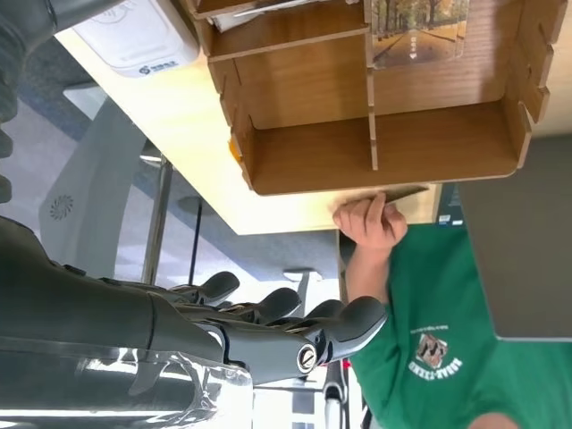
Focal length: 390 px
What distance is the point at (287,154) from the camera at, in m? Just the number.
0.321
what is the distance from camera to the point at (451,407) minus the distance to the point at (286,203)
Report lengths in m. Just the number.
0.128
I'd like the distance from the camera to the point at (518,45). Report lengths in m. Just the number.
0.264
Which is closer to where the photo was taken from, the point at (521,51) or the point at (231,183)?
point at (521,51)
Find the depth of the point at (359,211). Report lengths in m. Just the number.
0.621
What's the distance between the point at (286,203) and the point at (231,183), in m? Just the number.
0.109
